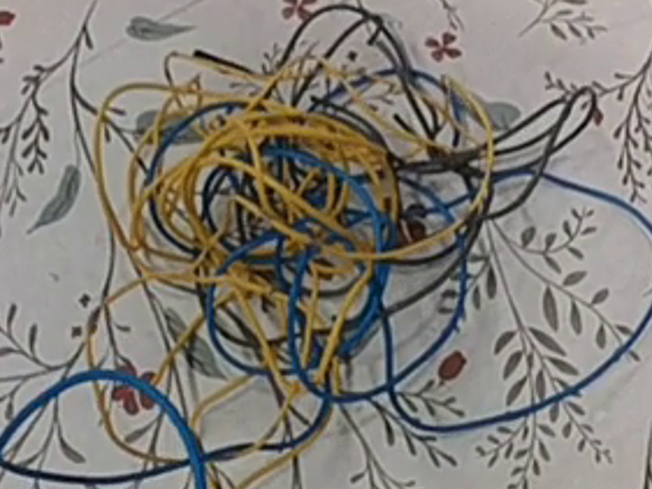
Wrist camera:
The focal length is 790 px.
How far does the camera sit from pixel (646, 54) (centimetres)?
About 26.3 cm.

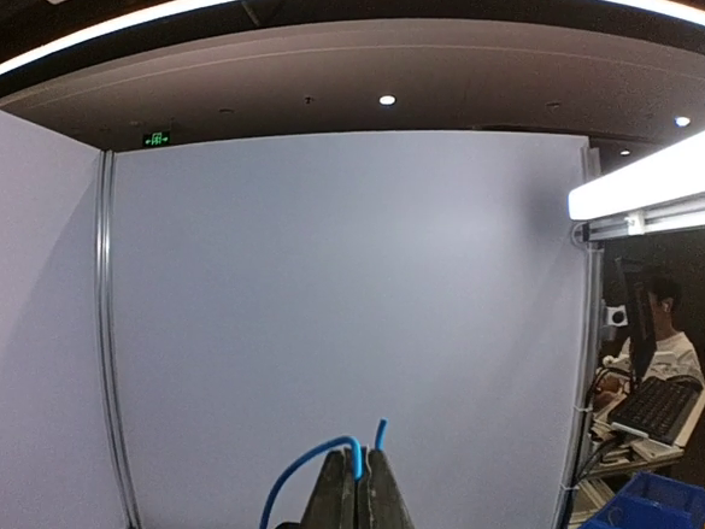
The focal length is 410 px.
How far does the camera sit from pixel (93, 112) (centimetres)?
About 283.8 cm.

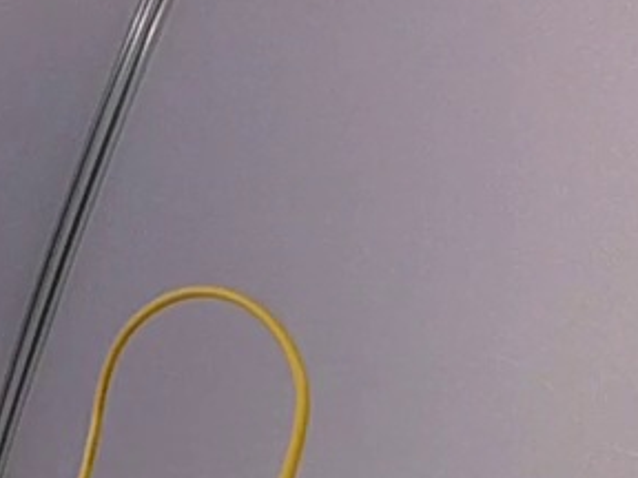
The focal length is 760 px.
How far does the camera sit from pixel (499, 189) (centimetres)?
About 56.6 cm.

